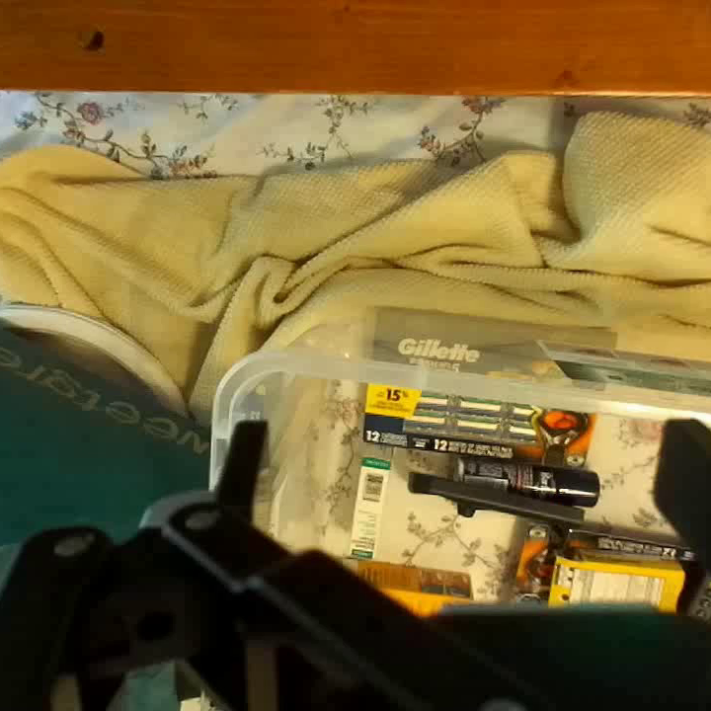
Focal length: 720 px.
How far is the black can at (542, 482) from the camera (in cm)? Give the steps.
Real size ≈ 12.9 cm
Edge pixels: (455, 471), (599, 490)
Apparent size = √((599 − 455)² + (490 − 471)²) = 145 px
Distance = focal length × real size ÷ apparent size = 720 × 12.9 ÷ 145 = 64.1 cm
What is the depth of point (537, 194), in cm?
55.8
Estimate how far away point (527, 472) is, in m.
0.66
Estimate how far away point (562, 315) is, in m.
0.57
